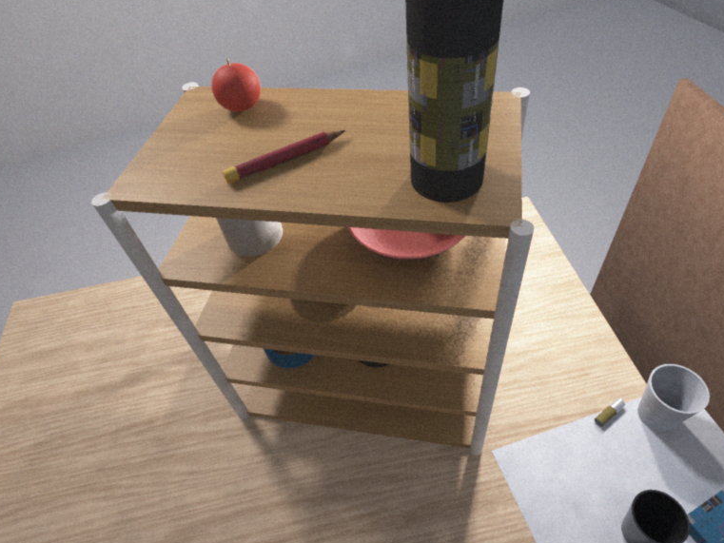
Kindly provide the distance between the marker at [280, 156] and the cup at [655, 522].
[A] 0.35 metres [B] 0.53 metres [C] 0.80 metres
C
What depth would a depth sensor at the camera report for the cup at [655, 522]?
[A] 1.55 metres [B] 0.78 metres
B
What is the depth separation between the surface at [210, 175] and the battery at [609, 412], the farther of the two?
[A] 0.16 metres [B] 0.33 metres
B
